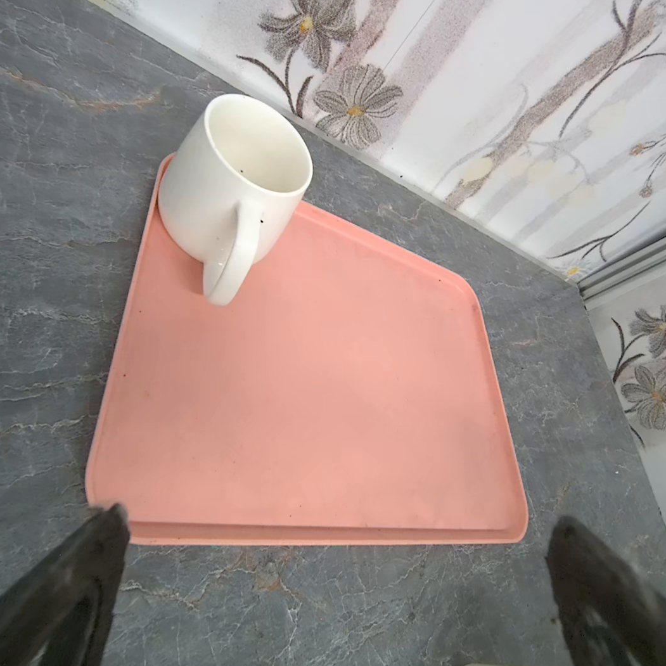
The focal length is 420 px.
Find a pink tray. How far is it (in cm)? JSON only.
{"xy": [303, 415], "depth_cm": 31.6}
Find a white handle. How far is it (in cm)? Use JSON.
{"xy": [227, 272], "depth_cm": 26.6}
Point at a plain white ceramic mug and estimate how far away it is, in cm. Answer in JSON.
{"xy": [210, 225], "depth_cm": 28.4}
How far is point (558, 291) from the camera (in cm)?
71.5
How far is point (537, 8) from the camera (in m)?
0.45
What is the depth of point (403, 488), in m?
0.34
